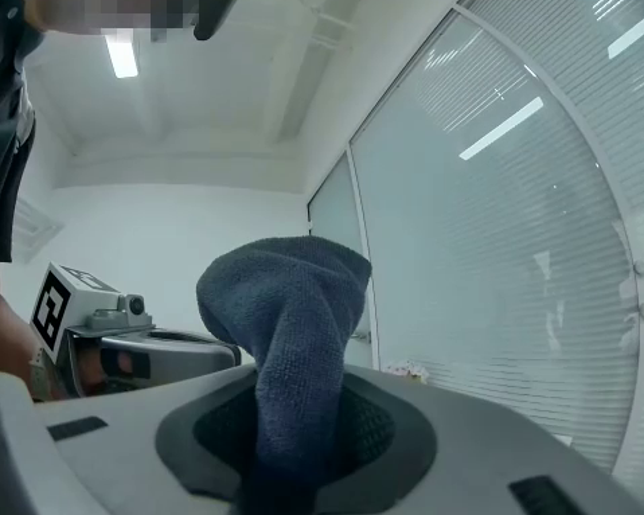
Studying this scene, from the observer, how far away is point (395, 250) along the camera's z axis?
975 mm

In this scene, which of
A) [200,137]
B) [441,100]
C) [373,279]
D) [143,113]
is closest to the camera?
[441,100]

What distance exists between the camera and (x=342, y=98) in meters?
1.391

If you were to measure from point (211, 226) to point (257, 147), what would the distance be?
1.179 metres

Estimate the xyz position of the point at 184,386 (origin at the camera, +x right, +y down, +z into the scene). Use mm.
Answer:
(-56, 55, 65)

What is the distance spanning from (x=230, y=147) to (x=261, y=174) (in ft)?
1.767

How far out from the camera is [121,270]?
1.361 meters

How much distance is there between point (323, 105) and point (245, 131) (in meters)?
1.096

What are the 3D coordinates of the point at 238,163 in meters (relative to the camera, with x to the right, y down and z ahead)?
(-0.933, -1.087, 2.072)

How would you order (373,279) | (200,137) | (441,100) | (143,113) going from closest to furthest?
(441,100) → (373,279) → (143,113) → (200,137)

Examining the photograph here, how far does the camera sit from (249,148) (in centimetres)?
216.4

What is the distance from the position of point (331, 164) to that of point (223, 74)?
1508mm

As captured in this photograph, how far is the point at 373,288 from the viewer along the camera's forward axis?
111.7 centimetres

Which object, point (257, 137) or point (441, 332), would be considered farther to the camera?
point (257, 137)

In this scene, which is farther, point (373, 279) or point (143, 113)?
point (143, 113)

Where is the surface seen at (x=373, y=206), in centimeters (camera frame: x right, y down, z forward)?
(29.2, -28.9, 113.1)

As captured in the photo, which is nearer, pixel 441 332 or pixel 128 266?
pixel 441 332

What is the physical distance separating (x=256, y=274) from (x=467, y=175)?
828mm

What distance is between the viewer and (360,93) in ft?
3.818

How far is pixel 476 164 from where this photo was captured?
0.585 m

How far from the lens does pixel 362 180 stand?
1223 mm

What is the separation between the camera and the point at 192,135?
193.8 cm

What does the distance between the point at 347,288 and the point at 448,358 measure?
0.841m
